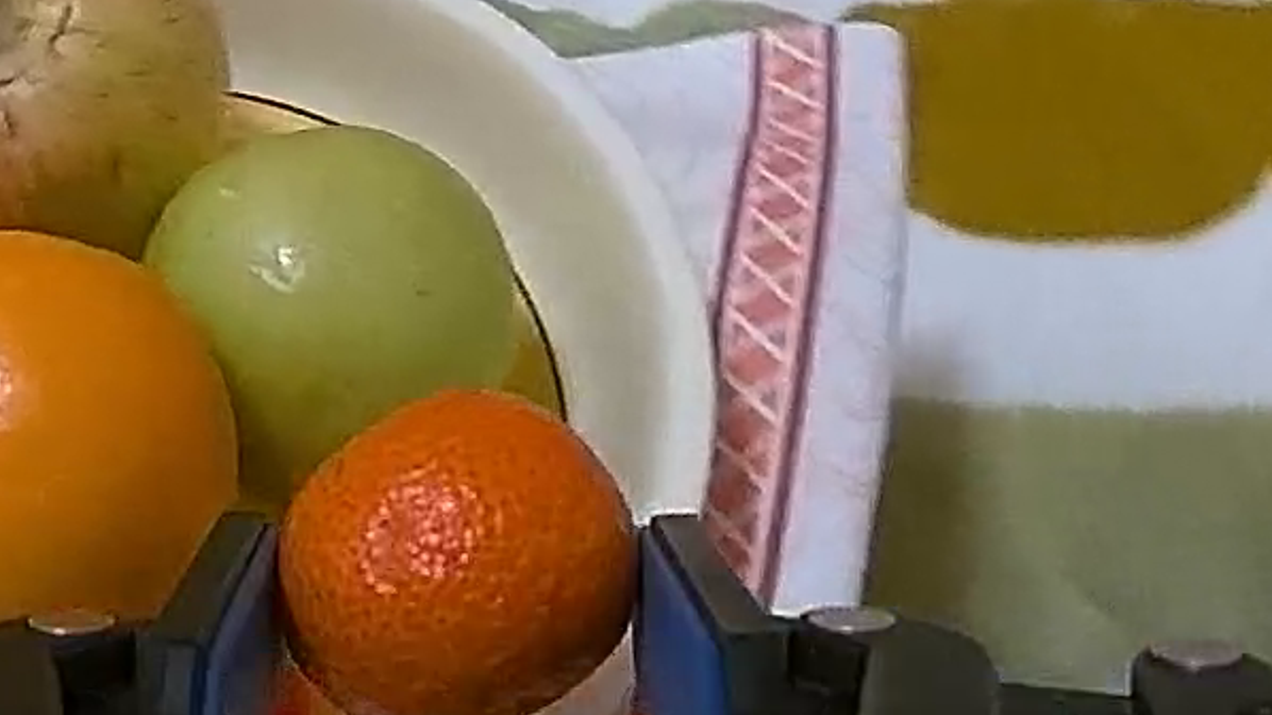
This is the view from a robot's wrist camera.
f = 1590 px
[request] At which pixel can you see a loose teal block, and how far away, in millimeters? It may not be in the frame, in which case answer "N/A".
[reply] N/A
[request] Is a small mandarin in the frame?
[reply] yes
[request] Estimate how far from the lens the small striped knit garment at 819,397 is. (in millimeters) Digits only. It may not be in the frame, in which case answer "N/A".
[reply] N/A
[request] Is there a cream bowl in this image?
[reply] yes
